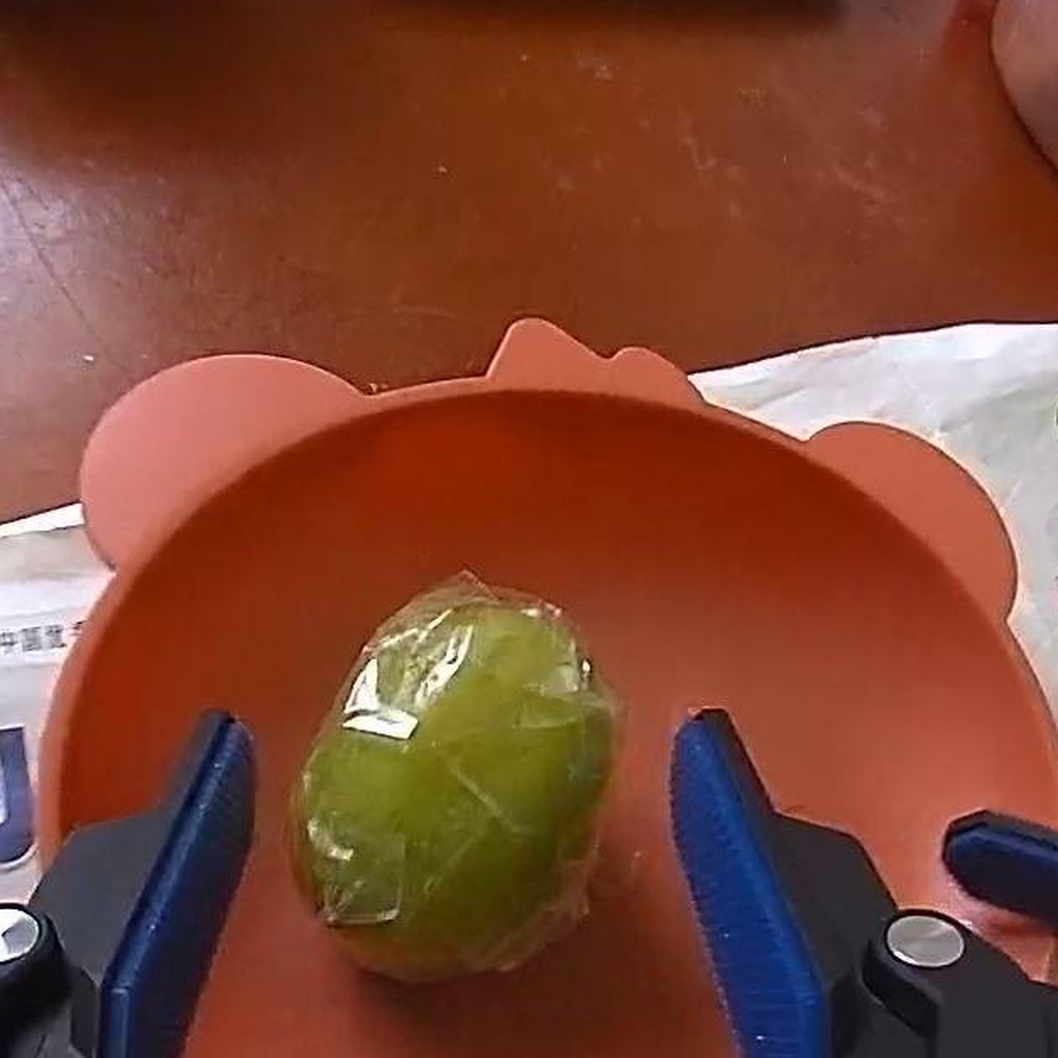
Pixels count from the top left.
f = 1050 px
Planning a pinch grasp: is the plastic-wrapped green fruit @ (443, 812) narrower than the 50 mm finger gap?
Yes.

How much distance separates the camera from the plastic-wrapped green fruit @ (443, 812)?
118 mm.

